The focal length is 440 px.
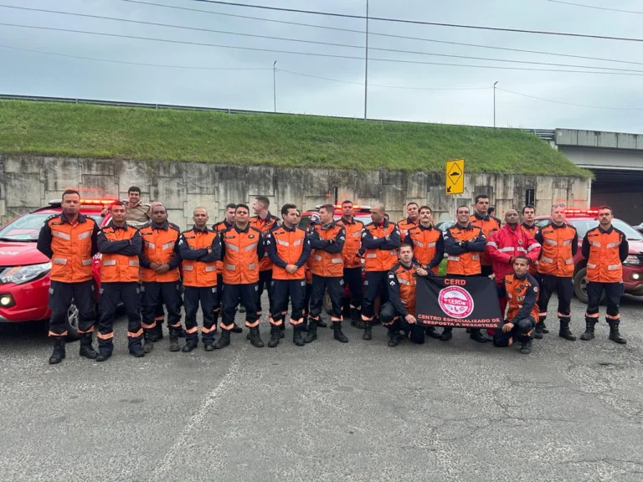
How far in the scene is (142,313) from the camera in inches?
237

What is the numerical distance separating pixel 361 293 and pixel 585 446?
4.14 m

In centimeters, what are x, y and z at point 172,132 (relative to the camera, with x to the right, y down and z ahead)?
(-649, -473, 1927)

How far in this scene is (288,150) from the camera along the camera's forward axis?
778 inches

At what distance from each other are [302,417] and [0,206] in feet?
50.1

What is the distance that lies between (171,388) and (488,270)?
5195mm

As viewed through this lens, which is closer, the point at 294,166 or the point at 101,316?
the point at 101,316

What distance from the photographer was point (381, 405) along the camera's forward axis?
4176 millimetres

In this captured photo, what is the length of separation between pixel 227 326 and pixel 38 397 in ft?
7.68

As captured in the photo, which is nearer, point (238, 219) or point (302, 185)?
point (238, 219)

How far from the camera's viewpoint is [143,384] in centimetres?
470

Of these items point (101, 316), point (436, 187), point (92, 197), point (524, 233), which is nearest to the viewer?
point (101, 316)

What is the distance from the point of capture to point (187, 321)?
5922 mm

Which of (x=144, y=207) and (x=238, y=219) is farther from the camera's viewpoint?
(x=144, y=207)

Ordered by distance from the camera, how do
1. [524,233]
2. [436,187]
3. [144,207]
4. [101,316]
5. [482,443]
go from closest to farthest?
[482,443] → [101,316] → [524,233] → [144,207] → [436,187]

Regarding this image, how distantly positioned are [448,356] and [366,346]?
1.11 meters

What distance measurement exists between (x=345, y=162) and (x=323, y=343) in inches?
561

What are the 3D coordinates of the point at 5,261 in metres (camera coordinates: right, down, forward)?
(-4.03, 0.26, 5.62)

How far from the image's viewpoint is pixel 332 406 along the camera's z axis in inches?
164

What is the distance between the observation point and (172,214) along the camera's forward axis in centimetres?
1662

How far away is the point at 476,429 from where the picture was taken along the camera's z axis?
12.2 ft

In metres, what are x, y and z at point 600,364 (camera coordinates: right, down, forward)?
(3.46, 1.53, 5.46)

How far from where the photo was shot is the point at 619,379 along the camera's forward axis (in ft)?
16.3
